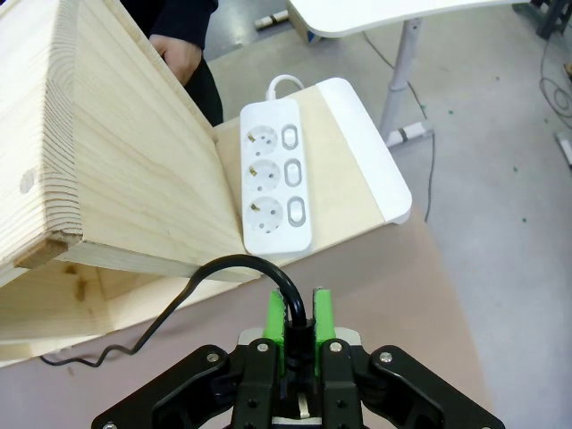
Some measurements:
How far is the spot at pixel [133, 246] from me, looking through this camera in inches? No need to be exact. 5
Identify the one closer to the camera: the spot at pixel [60, 251] or the spot at pixel [482, 178]. spot at pixel [60, 251]
Quick one: depth of the spot at pixel [462, 247] in inches? No need to be exact. 49
What is the true 3D distance from the spot at pixel [482, 178] to the spot at pixel [60, 251] in inches? No need to be exact. 62
For this image, determine the depth of the spot at pixel [173, 266]. Report lengths in inches. No need to be exact. 6
